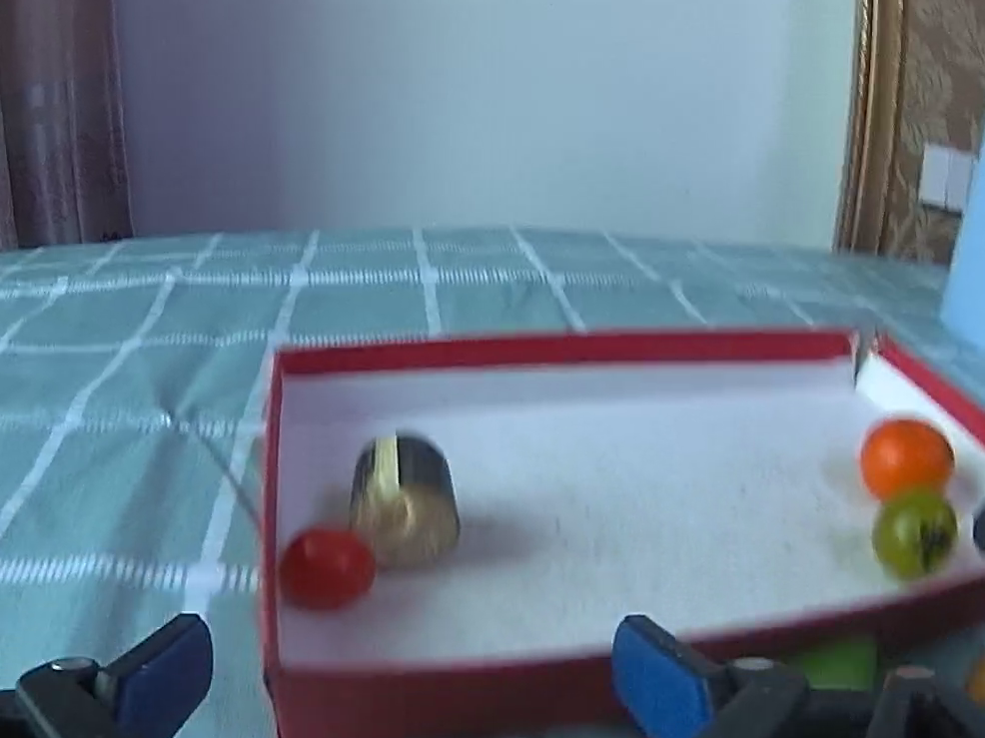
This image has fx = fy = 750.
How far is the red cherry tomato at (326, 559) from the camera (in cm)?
22.6
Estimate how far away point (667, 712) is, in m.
0.108
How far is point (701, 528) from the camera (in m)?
0.261
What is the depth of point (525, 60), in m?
1.038
